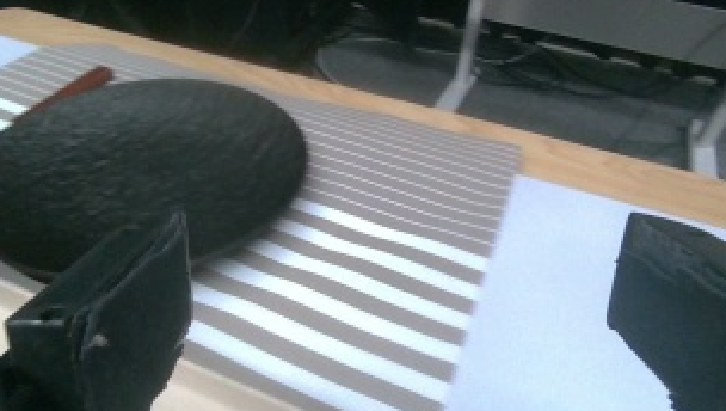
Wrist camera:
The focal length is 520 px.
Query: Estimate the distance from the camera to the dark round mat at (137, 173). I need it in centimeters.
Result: 34 cm
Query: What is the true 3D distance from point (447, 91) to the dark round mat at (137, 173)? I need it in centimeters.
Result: 149 cm
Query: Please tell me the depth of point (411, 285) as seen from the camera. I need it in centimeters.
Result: 30 cm
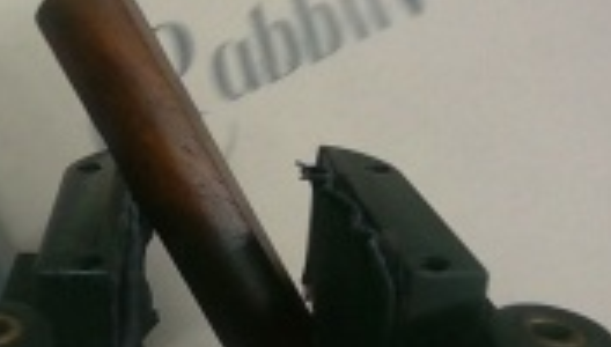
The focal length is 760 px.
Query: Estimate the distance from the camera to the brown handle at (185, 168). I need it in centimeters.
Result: 9 cm
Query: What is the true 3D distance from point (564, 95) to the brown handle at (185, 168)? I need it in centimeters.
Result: 14 cm
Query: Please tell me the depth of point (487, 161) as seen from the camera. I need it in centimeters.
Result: 18 cm
